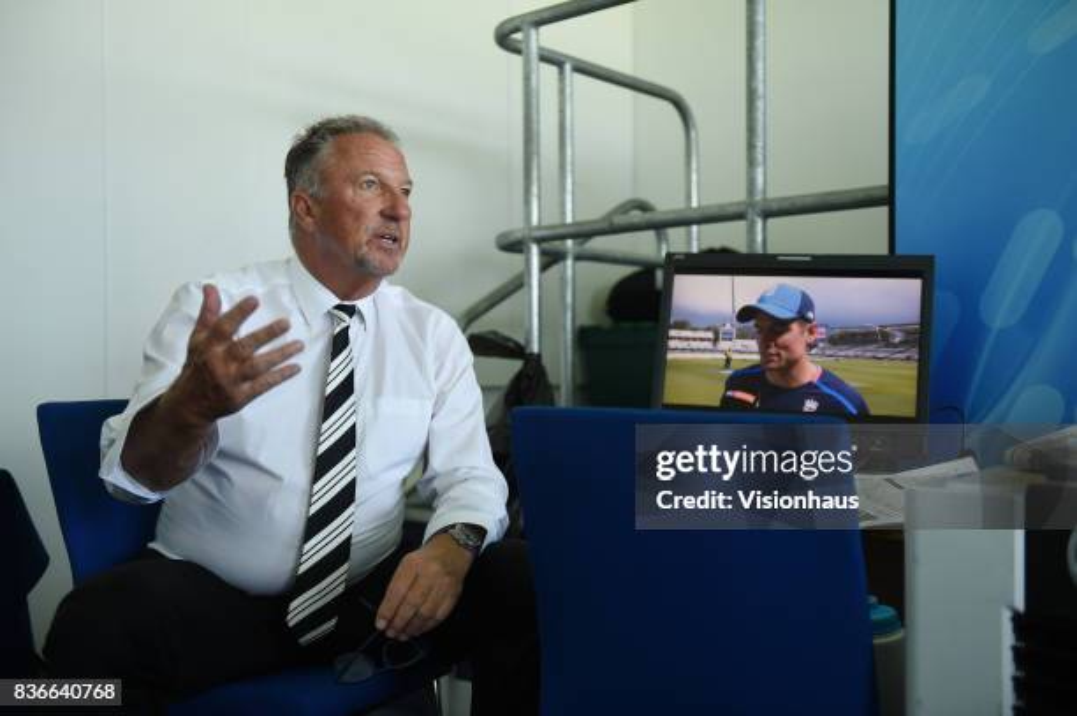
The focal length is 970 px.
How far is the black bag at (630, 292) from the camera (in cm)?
355.1
